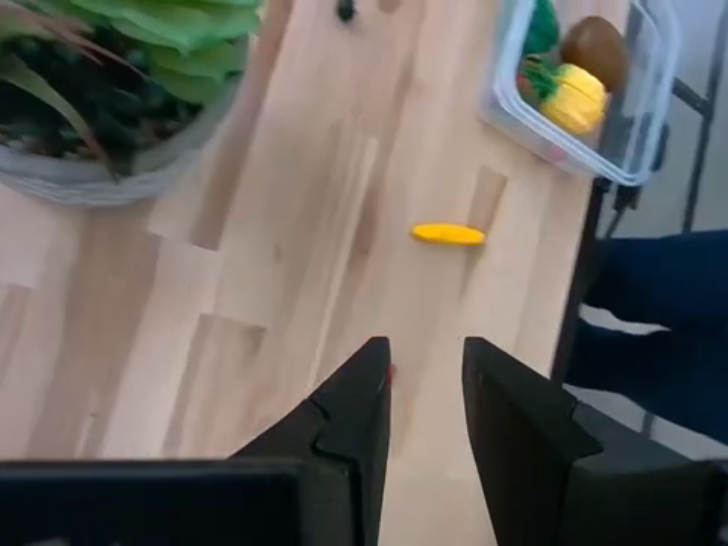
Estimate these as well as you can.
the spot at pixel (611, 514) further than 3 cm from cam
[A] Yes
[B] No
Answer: [A] Yes
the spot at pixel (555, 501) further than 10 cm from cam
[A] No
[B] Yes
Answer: [A] No
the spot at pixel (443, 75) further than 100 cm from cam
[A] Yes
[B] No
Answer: [B] No
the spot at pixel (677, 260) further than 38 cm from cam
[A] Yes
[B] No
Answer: [A] Yes
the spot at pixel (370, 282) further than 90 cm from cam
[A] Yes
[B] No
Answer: [B] No
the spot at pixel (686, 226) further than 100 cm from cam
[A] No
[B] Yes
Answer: [B] Yes
